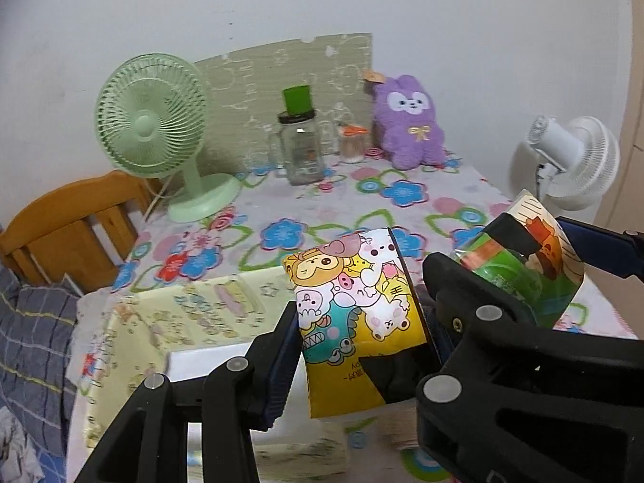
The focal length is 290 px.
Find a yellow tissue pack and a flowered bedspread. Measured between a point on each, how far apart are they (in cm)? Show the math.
Yellow tissue pack: at (355, 299), depth: about 10.7 cm
Flowered bedspread: at (434, 209), depth: about 46.7 cm
Offset in the image plane: about 13.3 cm
Depth offset = 46.7 - 10.7 = 36.0 cm
Total distance = sqrt(offset in the image plane^2 + depth offset^2) = sqrt(13.3^2 + 36.0^2) = 38.4 cm
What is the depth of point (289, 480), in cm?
17.1
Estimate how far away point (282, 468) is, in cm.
12.9
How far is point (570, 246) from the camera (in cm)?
12.2
